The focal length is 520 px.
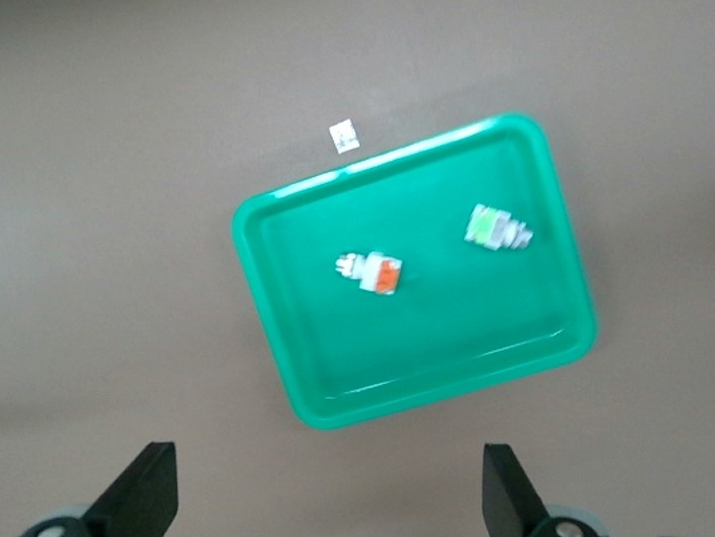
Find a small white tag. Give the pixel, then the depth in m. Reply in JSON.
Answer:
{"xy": [346, 134], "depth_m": 0.551}

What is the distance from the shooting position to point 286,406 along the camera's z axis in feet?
2.008

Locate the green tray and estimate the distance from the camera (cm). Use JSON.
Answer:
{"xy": [336, 400], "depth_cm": 58.7}

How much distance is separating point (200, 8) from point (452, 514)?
2.082 feet

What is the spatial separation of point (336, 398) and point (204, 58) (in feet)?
1.302

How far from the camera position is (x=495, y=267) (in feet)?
1.830

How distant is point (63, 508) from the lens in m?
0.652

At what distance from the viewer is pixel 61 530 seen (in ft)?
0.349

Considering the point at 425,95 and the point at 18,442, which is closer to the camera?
the point at 425,95

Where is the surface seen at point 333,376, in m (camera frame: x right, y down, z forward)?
(-0.027, 0.122, 0.594)

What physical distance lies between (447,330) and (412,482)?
192 mm

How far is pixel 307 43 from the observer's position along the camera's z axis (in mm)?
537

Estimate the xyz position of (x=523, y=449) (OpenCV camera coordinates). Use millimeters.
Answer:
(191, 207, 595)

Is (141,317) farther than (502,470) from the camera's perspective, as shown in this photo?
Yes

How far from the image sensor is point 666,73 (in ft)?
1.692

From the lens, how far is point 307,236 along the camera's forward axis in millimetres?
568

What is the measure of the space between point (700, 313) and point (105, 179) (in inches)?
26.48

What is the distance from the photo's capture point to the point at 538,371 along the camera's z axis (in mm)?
550

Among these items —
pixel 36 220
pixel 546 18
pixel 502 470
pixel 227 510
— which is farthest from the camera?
pixel 227 510
